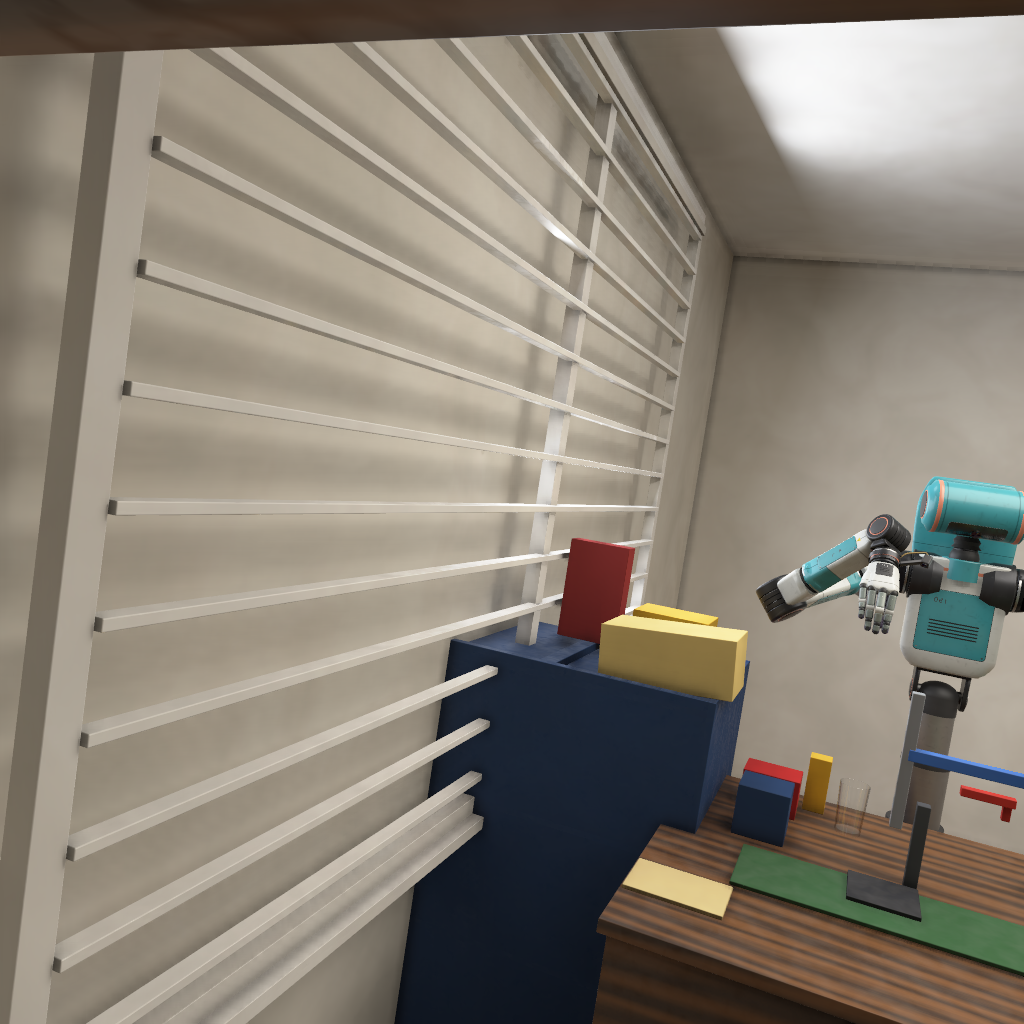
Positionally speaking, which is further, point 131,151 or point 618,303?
point 618,303

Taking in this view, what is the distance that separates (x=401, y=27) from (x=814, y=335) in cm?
462.6

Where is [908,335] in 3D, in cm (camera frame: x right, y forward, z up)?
(192.5, 430.2, 85.7)

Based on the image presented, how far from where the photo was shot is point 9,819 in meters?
0.926

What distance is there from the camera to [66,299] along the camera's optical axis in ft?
2.933

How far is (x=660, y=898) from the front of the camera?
5.132ft

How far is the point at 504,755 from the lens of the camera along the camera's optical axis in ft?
6.720

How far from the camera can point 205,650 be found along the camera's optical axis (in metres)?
1.300

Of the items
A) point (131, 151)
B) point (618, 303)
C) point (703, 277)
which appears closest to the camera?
point (131, 151)

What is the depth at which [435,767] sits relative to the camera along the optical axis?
2115 millimetres

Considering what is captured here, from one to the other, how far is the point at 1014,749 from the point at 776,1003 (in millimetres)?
3386

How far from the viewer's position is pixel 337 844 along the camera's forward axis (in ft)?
5.762

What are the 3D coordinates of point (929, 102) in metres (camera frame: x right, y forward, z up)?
(1.219, 2.587, 1.195)

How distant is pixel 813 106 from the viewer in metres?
2.728

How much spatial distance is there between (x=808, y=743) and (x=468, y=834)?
2.987m

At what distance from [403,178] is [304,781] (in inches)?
41.34

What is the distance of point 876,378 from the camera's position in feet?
14.293

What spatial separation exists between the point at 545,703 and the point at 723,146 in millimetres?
2187

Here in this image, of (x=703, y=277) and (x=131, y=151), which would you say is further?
(x=703, y=277)

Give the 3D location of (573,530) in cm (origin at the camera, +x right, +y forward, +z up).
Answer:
(19.7, 284.5, -5.9)

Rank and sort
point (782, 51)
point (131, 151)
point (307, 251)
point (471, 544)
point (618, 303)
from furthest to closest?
point (618, 303), point (782, 51), point (471, 544), point (307, 251), point (131, 151)

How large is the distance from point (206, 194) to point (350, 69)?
1.297ft

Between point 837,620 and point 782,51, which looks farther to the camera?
point 837,620
